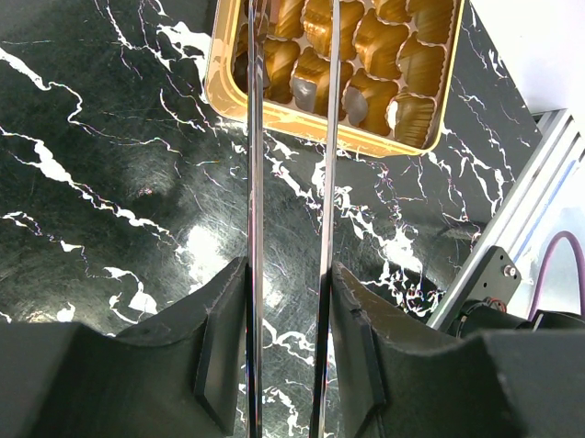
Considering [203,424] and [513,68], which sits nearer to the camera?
[203,424]

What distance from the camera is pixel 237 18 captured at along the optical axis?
0.213 meters

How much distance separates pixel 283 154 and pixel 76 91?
0.492 ft

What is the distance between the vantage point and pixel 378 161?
1.110 ft

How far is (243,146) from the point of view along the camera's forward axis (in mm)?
280

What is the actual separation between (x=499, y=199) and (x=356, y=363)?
41.6 centimetres

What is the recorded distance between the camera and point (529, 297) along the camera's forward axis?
464 mm

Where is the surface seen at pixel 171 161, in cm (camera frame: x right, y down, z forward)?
(-8.7, -4.2, 25.8)

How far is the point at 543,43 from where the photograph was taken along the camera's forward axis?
0.418m

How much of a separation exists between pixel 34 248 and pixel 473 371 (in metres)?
0.263

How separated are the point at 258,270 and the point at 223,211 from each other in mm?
150

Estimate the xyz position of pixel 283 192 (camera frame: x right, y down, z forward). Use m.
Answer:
(-0.007, -0.022, 0.298)

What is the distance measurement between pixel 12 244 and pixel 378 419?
0.245m

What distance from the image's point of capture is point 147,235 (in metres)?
0.255

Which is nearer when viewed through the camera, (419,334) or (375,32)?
(419,334)

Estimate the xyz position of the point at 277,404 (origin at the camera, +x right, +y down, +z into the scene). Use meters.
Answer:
(-0.013, 0.165, 0.314)

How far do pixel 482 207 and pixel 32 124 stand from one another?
427mm

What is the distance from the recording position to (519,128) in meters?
0.427

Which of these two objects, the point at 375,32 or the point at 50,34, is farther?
the point at 375,32

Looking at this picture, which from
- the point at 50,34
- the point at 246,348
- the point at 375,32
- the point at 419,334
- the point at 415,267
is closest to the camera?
the point at 419,334

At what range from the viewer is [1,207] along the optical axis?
0.216 meters

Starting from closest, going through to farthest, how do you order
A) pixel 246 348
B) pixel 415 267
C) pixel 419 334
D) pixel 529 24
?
pixel 419 334 → pixel 246 348 → pixel 415 267 → pixel 529 24

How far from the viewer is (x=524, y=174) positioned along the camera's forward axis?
44.2cm
